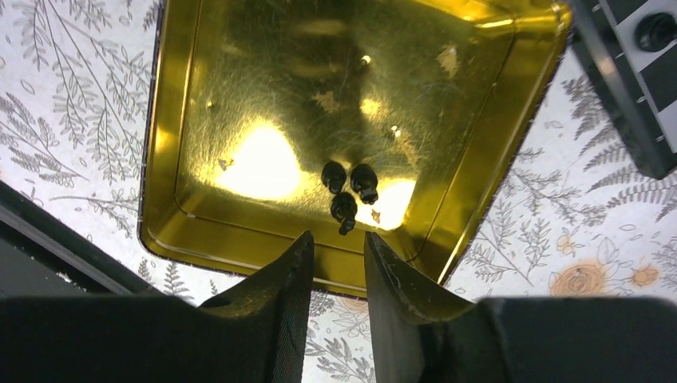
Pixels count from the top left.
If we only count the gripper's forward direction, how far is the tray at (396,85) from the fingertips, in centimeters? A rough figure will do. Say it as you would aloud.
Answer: ten centimetres
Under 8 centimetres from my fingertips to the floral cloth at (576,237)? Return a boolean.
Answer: false
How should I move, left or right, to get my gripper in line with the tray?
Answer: right
